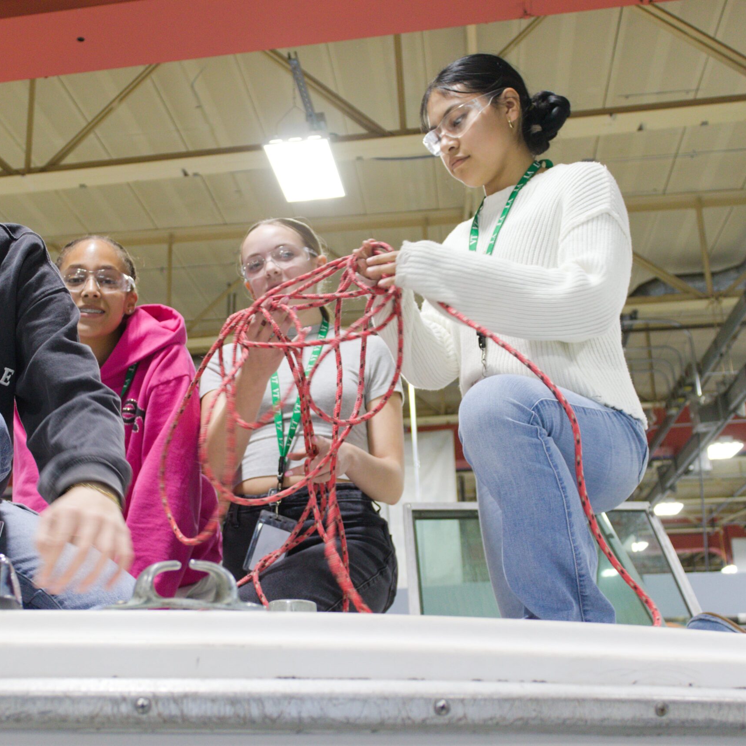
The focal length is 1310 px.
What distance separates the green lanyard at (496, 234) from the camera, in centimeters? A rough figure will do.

I'd estimate 223 centimeters.

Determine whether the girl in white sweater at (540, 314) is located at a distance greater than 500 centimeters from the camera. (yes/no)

No.

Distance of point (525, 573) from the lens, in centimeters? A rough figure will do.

Depth: 191 centimeters.

